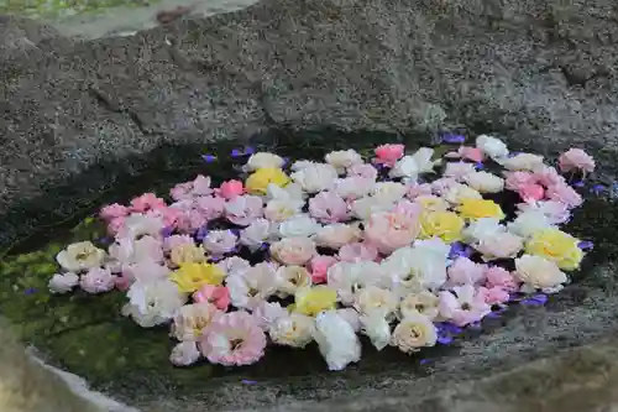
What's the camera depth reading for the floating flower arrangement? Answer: 6.0 feet
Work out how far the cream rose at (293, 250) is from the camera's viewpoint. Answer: 5.9 feet
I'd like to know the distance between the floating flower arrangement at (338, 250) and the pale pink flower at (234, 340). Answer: 0.7 feet
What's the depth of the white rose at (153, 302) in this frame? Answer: 5.7 feet
